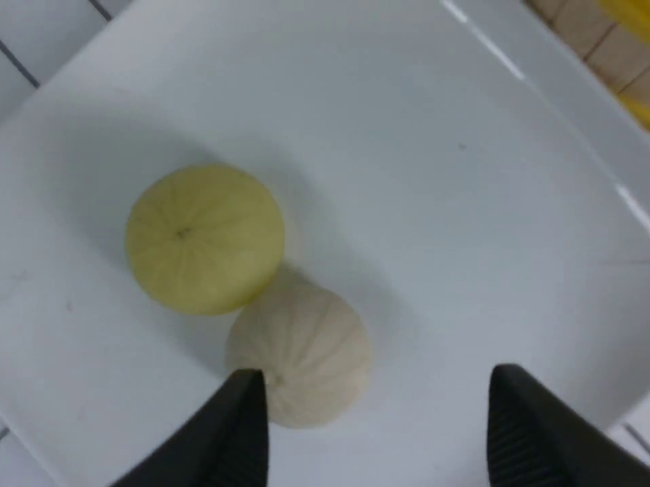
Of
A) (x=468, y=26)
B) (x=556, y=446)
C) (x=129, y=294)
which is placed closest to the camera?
(x=556, y=446)

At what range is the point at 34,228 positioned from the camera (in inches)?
9.85

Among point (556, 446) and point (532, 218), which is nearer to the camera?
point (556, 446)

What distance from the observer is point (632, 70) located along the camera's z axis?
191 millimetres

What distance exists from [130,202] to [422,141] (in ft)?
0.38

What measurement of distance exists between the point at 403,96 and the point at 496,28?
0.04 m

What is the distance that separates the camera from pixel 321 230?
23.6cm

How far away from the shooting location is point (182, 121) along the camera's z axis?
0.24m

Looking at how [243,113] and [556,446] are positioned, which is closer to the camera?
[556,446]

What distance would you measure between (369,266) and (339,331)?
0.04 m

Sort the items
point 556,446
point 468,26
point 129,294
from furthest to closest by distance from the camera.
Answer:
point 129,294 → point 468,26 → point 556,446

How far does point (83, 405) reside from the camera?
244 mm

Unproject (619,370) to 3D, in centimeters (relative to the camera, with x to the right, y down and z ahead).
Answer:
(10.4, 4.5, 21.4)

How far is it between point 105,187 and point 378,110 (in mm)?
111

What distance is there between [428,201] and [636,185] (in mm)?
72

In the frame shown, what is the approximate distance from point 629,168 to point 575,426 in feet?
0.49

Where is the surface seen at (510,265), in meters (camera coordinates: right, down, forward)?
(0.069, 0.008, 0.226)

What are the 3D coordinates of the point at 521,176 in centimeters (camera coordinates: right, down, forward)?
(7.3, -2.5, 22.6)

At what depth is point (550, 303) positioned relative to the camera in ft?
0.73

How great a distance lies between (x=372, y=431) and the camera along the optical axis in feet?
0.76

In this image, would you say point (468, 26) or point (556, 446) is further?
point (468, 26)

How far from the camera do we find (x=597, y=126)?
213mm

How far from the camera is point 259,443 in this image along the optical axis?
0.358 feet
